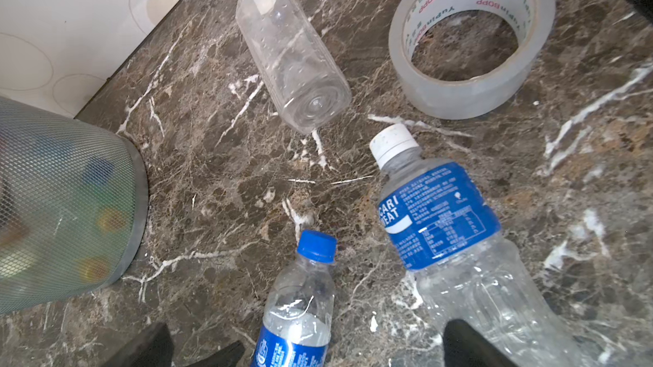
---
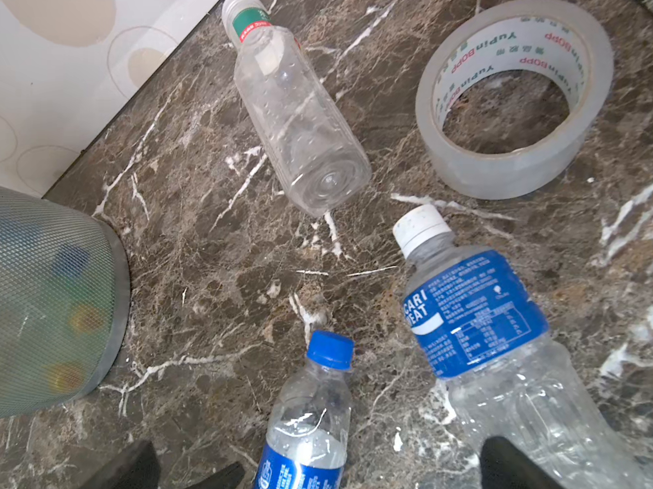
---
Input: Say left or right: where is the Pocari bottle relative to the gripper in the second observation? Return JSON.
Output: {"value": "right"}
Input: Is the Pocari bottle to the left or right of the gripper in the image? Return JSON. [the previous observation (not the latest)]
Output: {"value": "right"}
